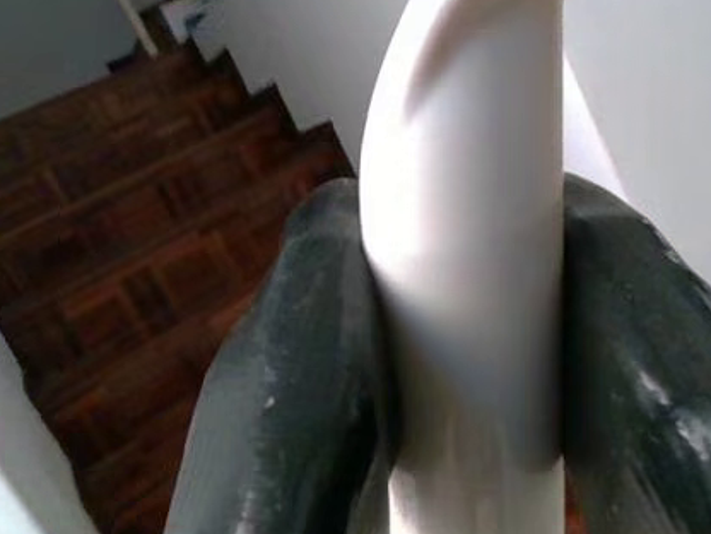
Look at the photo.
Q: depth from camera for the curved white grip at [482, 243]
a: 2.5 in
b: 4.8 in
c: 0.7 in
d: 1.4 in
A: a
Q: depth from camera for the point at [452, 478]
a: 1.6 in
b: 5.9 in
c: 3.1 in
A: c
Q: depth from camera for the point at [421, 510]
a: 3.3 in
b: 1.9 in
A: a
Q: depth from camera for the point at [448, 478]
a: 6.6 in
b: 3.1 in
A: b
Q: depth from camera for the point at [525, 142]
a: 1.2 in
b: 2.5 in
A: b
